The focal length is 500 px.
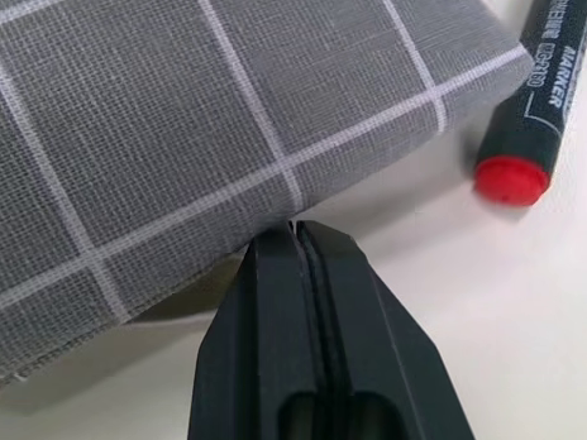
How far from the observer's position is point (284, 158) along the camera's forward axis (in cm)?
9.1

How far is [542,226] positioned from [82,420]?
5.20 inches

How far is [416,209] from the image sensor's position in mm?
136

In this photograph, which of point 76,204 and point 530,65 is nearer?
point 76,204

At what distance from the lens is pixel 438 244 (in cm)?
13.6

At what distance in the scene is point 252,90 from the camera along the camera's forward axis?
9.0cm

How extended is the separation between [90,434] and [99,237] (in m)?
0.046

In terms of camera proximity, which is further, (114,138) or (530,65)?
(530,65)

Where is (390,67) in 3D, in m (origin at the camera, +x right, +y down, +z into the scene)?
(0.019, -0.030, 0.099)

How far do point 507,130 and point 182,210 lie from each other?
10.0 cm

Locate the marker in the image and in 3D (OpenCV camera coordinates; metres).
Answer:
(550, 55), at (0.076, -0.049, 0.151)

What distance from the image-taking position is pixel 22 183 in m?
0.077

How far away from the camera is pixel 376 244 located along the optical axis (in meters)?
0.129

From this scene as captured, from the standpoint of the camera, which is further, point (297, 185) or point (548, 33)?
point (548, 33)

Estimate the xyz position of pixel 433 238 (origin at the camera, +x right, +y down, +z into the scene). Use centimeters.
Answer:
(3.7, 0.5, 13.6)

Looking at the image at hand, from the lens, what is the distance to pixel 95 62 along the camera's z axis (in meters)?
0.082

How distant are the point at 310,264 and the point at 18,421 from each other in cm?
6.7

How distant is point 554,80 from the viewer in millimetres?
147
